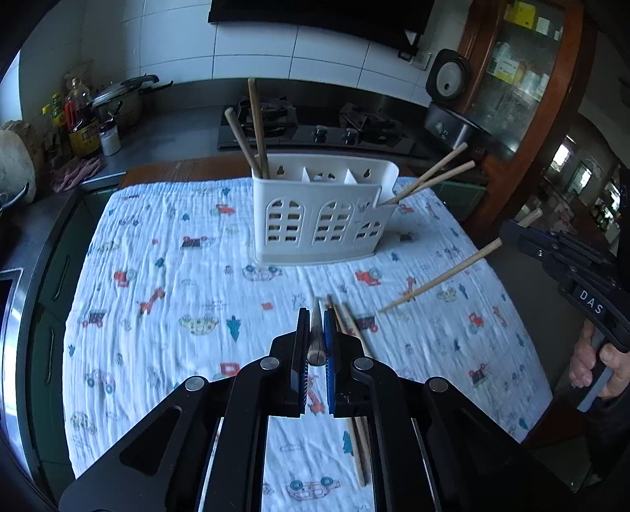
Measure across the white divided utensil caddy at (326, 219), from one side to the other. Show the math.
Actual size ≈ 15.3 cm
Edges: (326, 154), (326, 262)
Size in the image = 262 - 154 = 108 px
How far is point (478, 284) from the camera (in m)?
0.40
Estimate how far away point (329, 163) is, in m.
0.30
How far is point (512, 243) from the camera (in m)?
0.14
